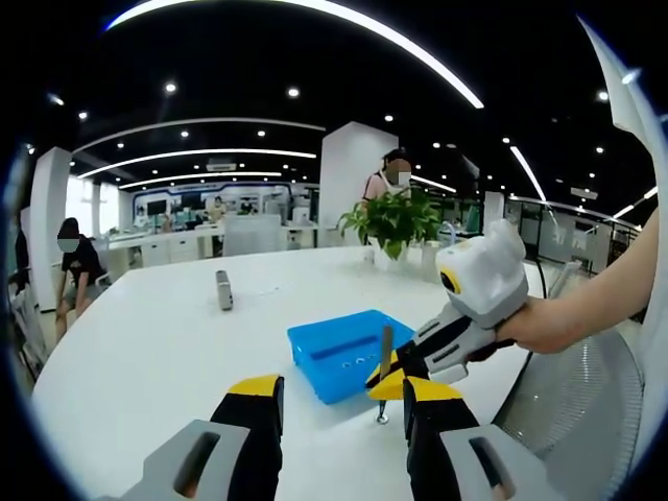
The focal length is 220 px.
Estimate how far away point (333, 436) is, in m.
0.188
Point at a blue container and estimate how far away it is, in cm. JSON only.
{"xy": [337, 350], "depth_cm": 34.5}
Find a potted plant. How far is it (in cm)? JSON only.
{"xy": [398, 219], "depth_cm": 70.9}
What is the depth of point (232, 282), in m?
0.646
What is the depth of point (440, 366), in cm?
16.1
